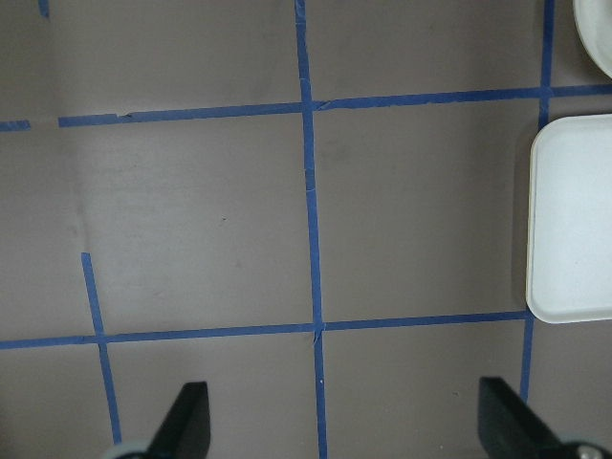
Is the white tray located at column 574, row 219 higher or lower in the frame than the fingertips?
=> Higher.
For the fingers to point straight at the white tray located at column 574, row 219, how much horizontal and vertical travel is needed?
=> 27.1cm to the right / 3.3cm up.
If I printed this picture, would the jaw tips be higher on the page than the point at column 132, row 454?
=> Yes.
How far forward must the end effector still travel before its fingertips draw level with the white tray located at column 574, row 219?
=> Around 32.0cm.
